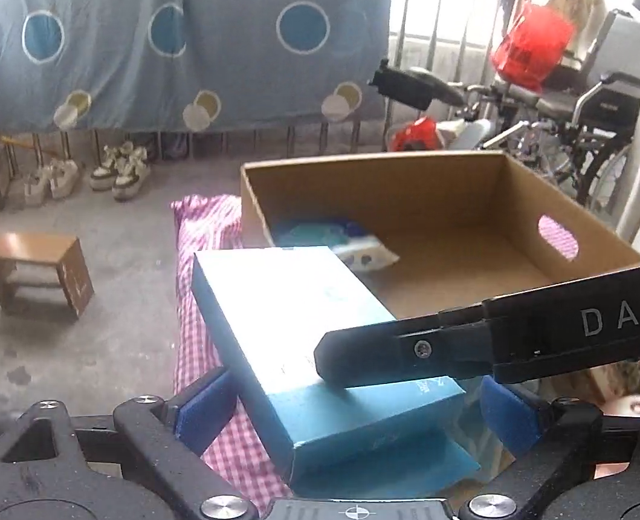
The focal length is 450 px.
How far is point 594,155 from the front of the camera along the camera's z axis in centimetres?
120.3

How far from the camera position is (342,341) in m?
0.11

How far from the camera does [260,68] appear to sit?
162.1 cm

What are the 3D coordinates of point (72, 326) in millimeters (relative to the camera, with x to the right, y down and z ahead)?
(-629, 162, 1016)

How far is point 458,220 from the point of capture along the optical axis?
1.929ft

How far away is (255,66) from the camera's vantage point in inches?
63.44

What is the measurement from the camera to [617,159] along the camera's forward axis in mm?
1196

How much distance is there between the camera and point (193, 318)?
1.309 feet

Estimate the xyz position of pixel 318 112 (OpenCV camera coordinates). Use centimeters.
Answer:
(-1.3, -59.5, 177.1)

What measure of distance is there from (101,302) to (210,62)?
0.98 meters

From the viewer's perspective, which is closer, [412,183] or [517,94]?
[412,183]

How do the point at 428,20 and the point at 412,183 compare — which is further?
the point at 428,20

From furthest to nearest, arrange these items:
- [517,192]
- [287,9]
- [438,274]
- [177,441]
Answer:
[287,9]
[517,192]
[438,274]
[177,441]

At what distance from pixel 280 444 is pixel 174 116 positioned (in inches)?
69.43

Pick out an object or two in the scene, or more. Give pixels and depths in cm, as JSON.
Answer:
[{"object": "wheelchair", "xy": [582, 126], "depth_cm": 114.1}, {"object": "open cardboard box", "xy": [594, 240], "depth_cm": 43.4}, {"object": "small wooden stool", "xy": [35, 249], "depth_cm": 97.8}, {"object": "red-checked cloth", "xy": [191, 334], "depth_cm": 38.7}]

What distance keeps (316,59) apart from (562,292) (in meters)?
1.74

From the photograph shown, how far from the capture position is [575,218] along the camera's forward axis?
1.514ft

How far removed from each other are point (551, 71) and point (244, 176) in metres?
1.37
